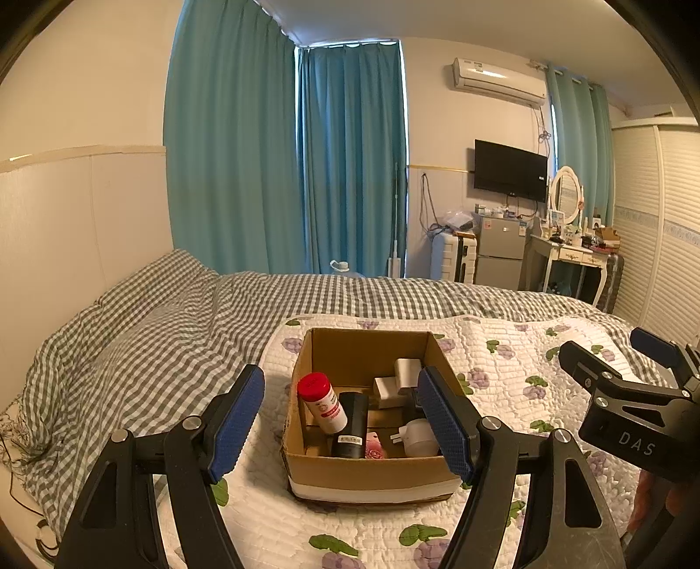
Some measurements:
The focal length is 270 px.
### Is the spot at x=456, y=441 farther from the camera than the grey checked cover located at x=145, y=346, or is it the other way around? Answer in JSON.
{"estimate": "grey checked cover located at x=145, y=346"}

### please estimate depth for the black cylinder located at x=352, y=425
Use inches. Answer in JSON.
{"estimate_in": 11.8}

### checking depth order, the television located at x=510, y=170 or the white plug adapter located at x=418, y=438 nearer the camera? Answer in JSON.
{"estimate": "white plug adapter"}

### Where along the depth axis is the cardboard box located at x=368, y=471, counting from the camera? Use inches. Answer in JSON.
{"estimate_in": 7.4}

### How far does the bottle located at x=322, y=403 lie from the point of view of this shot? Use inches. Answer in JSON.
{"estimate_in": 10.7}

